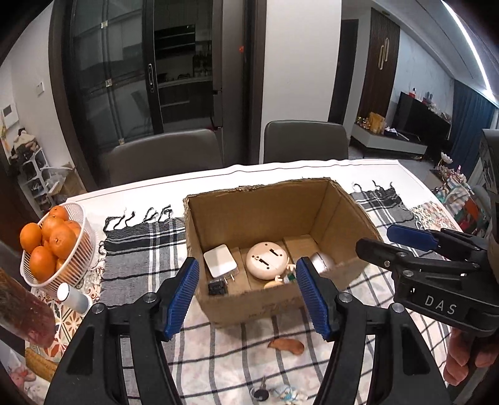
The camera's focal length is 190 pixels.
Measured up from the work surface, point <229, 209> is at 11.8 centimetres.
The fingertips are 20.0 centimetres off the work surface.
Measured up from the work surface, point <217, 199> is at 14.0 centimetres.
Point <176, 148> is 6.5 centimetres above the work surface.
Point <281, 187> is 14.3 centimetres above the work surface.
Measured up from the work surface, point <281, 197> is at 12.4 centimetres.
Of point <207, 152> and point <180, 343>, point <180, 343> is lower.
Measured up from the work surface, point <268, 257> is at 4.1 centimetres.
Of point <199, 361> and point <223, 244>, point <199, 361> is lower.
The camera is 31.8 centimetres above the work surface.
